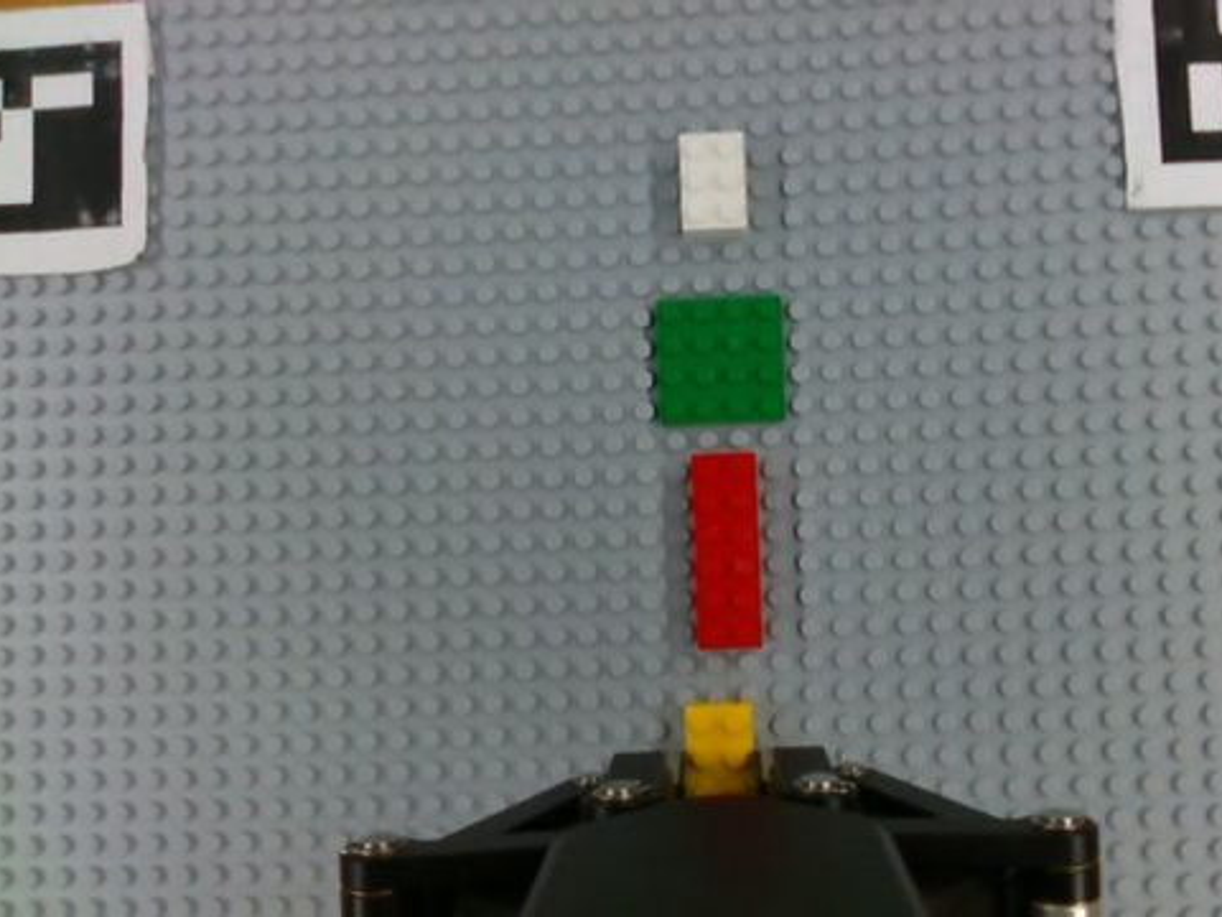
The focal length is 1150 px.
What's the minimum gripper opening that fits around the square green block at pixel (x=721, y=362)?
The breadth of the square green block at pixel (x=721, y=362) is about 3.2 centimetres.
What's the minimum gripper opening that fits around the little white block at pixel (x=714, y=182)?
The breadth of the little white block at pixel (x=714, y=182) is about 1.6 centimetres.
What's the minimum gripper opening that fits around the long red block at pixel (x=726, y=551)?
The breadth of the long red block at pixel (x=726, y=551) is about 1.6 centimetres.
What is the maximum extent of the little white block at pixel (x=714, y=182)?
The span of the little white block at pixel (x=714, y=182) along its longest direction is 2.4 centimetres.
